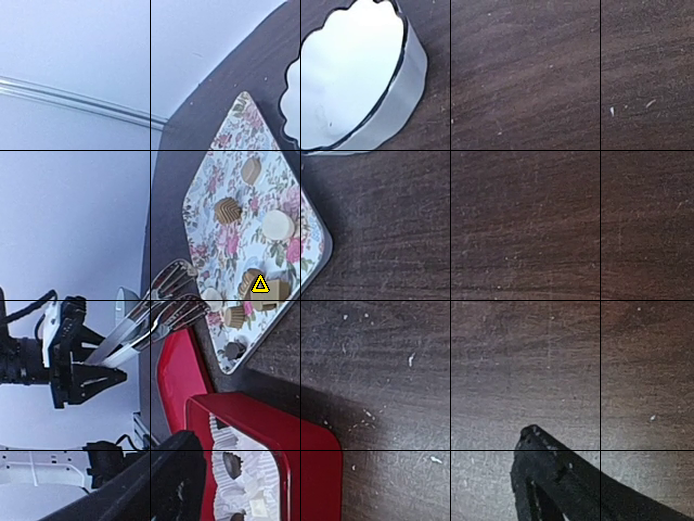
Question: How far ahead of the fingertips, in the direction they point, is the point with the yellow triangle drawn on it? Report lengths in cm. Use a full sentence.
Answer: The point with the yellow triangle drawn on it lies ahead of the gripper tips, along the gripper axis, by 23.1 centimeters.

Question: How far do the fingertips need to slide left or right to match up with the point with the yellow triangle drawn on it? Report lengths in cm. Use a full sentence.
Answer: In the left-right direction, the point with the yellow triangle drawn on it is displaced from the claw by 8.7 centimeters left.

